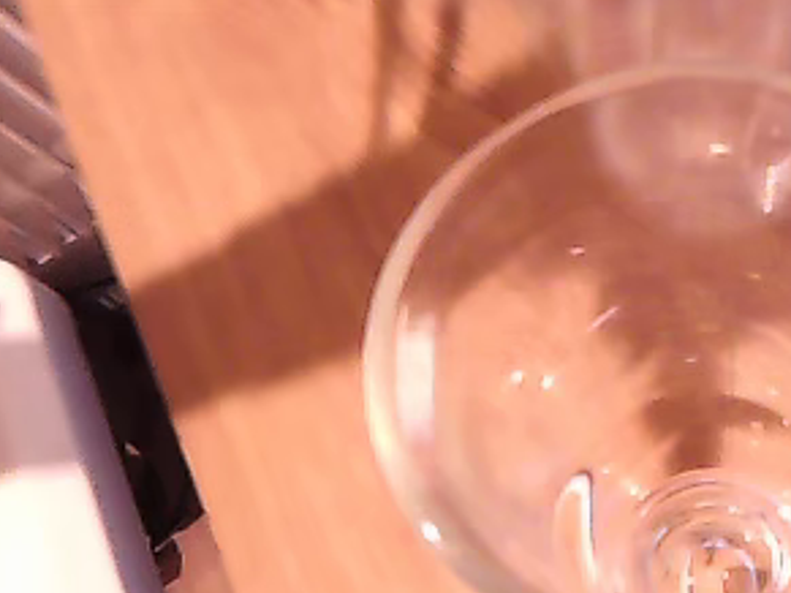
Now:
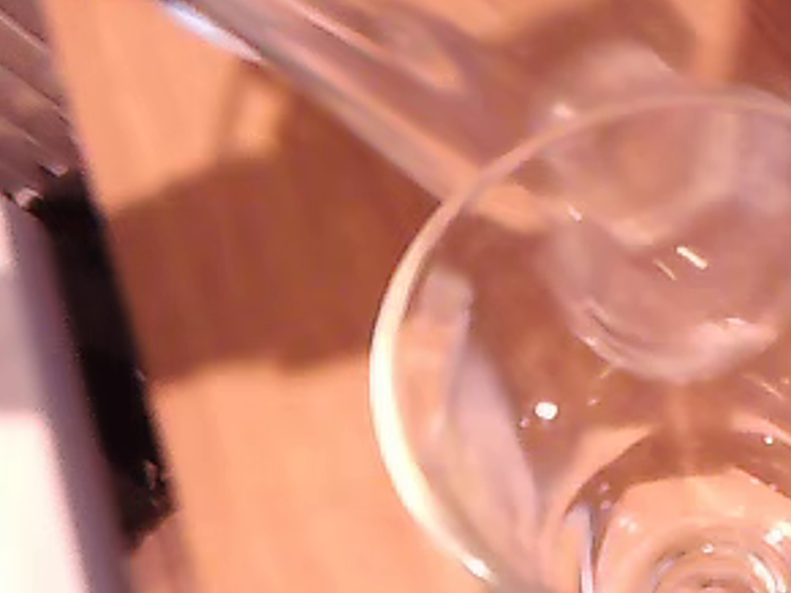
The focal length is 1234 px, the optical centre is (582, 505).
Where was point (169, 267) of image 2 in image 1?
[187, 325]
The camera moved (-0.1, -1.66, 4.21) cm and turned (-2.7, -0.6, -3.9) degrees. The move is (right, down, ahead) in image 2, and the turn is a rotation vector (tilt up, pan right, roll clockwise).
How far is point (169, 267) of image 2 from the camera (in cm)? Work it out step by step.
Same point in image 1: (187, 325)
Lens distortion: small
Corrected for the turn = (187, 325) rotated by (2.7, 0.6, 3.9) degrees = (213, 240)
Shift in x = 213 - 169 = 44 px
Pixels from centre = 213 - 582 = -369 px
Depth = (focal length * move right - pixels from centre * move ahead) / shift = (1234 * (-0.1) - (-369) * 4.21) / 44 = (-123.4 - (-1553.49)) / 44 = 1430.09 / 44 = 32.5 cm
